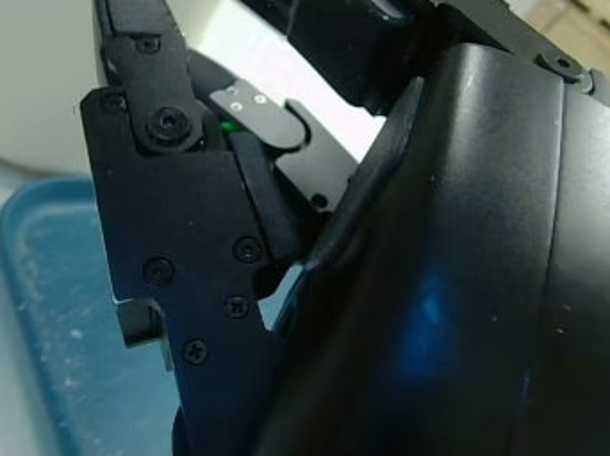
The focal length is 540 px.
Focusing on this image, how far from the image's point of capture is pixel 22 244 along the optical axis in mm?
214

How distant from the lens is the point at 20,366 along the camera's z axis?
0.192 metres

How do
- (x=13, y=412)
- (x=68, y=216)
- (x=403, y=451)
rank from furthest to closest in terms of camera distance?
(x=68, y=216) → (x=13, y=412) → (x=403, y=451)

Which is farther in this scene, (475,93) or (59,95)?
(59,95)

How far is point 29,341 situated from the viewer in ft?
0.644

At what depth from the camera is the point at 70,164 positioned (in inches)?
9.61

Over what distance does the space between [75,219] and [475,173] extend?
0.700 feet

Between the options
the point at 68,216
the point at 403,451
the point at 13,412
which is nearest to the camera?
the point at 403,451

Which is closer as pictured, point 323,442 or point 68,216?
point 323,442

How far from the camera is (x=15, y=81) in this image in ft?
0.703

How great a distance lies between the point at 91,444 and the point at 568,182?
0.588 ft

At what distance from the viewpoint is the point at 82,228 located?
0.236 m

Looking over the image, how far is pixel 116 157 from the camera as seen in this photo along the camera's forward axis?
0.080 meters

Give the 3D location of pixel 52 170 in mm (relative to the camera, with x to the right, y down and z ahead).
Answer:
(-117, -27, 243)

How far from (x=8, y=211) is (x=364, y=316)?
0.657 feet

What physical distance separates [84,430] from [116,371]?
2.6 cm

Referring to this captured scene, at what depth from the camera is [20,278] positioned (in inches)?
7.99

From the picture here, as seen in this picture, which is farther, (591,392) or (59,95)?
(59,95)

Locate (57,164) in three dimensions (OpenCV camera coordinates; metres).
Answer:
(-0.115, -0.029, 0.243)

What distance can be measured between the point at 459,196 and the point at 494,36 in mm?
38

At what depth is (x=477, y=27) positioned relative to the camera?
8.3 centimetres

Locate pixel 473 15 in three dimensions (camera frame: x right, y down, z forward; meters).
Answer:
(0.027, -0.034, 0.084)

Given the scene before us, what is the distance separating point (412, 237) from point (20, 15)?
20.6 cm
